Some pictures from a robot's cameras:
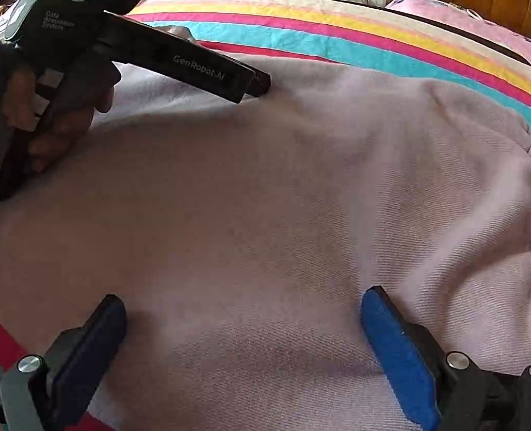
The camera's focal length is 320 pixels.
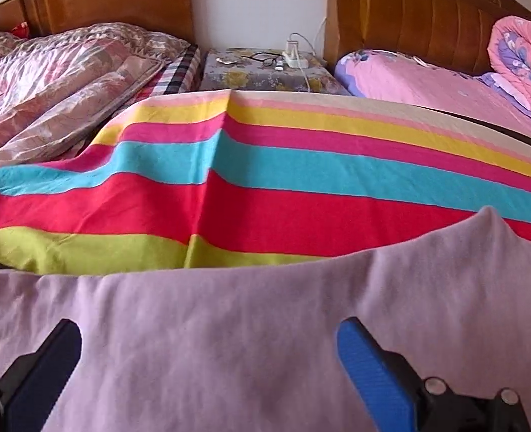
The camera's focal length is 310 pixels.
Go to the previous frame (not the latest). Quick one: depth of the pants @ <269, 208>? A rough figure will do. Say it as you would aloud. Fourteen centimetres.
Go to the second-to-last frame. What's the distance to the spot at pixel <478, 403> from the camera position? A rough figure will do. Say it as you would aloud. Five centimetres.
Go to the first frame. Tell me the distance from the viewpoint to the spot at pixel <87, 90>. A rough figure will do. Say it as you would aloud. Fourteen centimetres.
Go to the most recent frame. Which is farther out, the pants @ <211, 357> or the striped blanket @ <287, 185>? The striped blanket.
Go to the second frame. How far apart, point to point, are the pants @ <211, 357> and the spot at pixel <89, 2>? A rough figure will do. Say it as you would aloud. One hundred fifty-two centimetres.
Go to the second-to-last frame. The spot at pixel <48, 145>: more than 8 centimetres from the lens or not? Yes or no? Yes.
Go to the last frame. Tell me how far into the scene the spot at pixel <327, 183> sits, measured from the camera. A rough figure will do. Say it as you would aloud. Twenty-seven centimetres.
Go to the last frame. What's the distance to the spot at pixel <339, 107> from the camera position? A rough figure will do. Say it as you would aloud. Thirty-eight centimetres.
